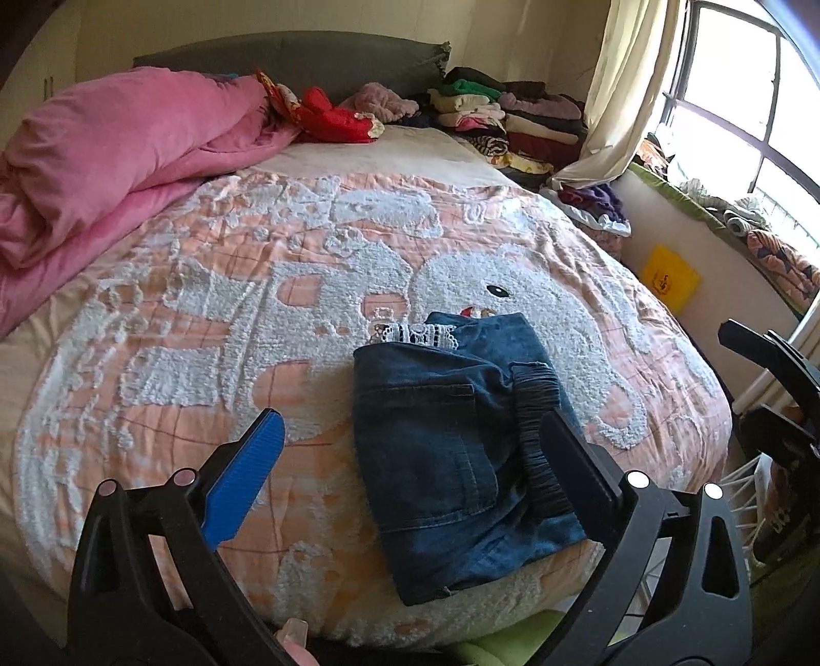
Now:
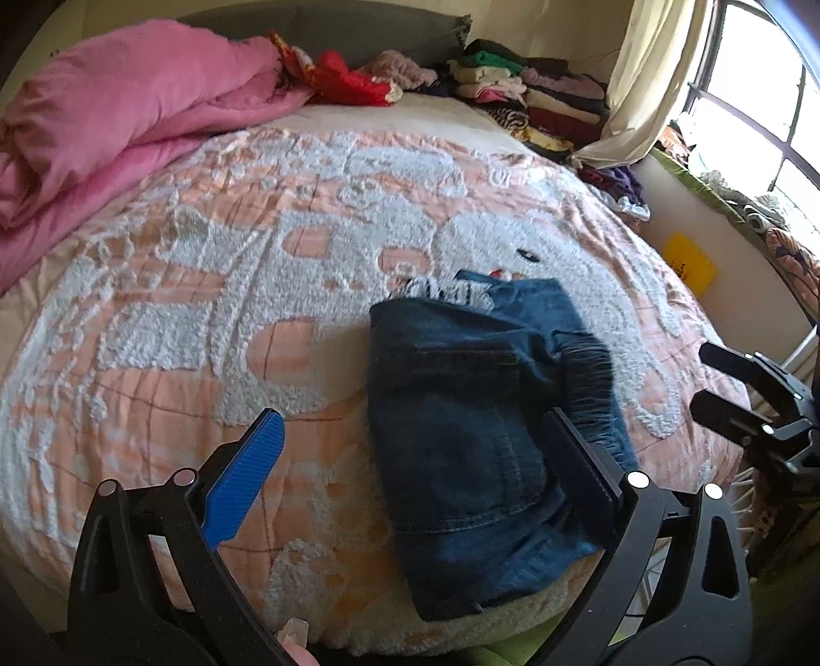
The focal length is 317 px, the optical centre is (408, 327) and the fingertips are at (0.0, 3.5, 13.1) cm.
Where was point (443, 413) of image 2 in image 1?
[412, 437]
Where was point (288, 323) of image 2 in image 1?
[286, 365]
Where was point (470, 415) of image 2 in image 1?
[435, 437]
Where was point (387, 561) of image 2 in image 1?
[375, 558]
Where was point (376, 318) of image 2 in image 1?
[358, 361]
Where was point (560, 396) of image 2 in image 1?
[512, 419]
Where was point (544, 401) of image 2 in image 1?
[498, 424]
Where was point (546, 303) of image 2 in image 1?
[509, 337]
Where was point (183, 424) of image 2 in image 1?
[202, 452]
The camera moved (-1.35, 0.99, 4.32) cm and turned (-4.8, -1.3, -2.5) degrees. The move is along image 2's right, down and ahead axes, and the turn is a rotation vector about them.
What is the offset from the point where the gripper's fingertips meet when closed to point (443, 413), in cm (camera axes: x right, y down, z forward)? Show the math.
Match in image 1: (412, 437)
Lens distortion: small
Without the rotation = (412, 437) rotated by (4.8, 1.3, 2.5) degrees = (415, 408)
Parallax in x = 415 - 443 = -28 px
Pixels from centre = 415 - 408 = 7 px
Depth = (focal length * move right - pixels from centre * move ahead) / parallax = (317 * (-1.35) - 7 * 4.32) / (-28) = (-427.95 - 30.24) / (-28) = -458.19 / (-28) = 16.4 cm
Right of the camera ~ 1.8 cm
Down from the camera ~ 4.6 cm
Offset = (right, down, depth) - fingertips = (1.8, 4.6, 16.4) - (0.0, 3.5, 13.1) = (1.8, 1.1, 3.3) cm
Between the fingers? no
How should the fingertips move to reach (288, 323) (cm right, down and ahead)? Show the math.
Match in image 1: (286, 365)
Lens distortion: too large to triangulate
Estimated depth ~ 21.8 cm
Right of the camera ~ -8.7 cm
Down from the camera ~ -0.3 cm
Offset = (right, down, depth) - fingertips = (-8.7, -0.3, 21.8) - (0.0, 3.5, 13.1) = (-8.7, -3.8, 8.7) cm
Between the fingers? no
